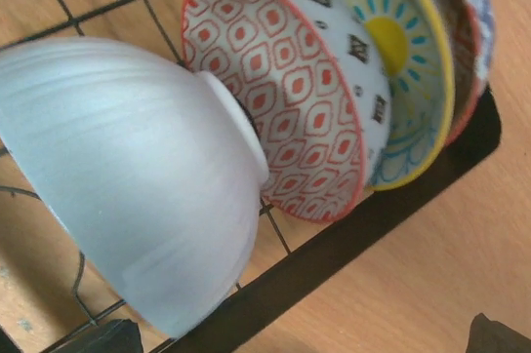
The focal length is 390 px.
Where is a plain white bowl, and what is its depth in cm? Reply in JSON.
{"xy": [140, 150], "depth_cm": 10.6}
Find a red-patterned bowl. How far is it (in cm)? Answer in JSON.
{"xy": [245, 33], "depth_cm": 19.5}
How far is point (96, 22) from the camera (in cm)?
20.1
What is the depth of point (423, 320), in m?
0.306
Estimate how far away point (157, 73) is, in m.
0.121
